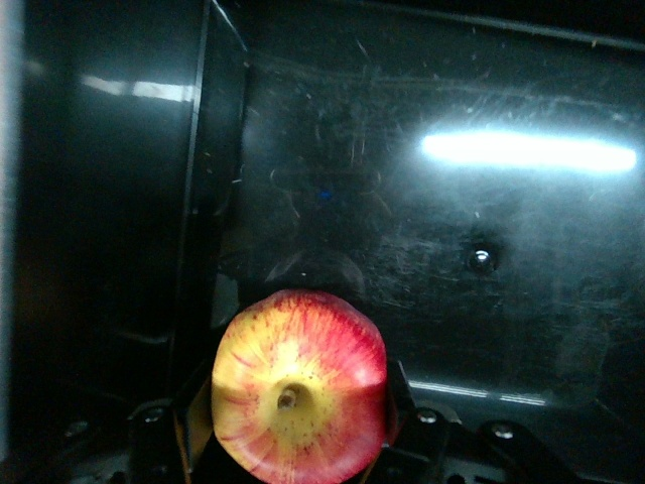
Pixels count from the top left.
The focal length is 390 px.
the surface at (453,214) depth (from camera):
191 millimeters.
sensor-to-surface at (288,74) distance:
183 millimeters.
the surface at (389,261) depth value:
196 millimeters.
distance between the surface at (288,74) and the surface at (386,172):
66 millimeters.
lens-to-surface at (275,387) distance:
133 millimeters.
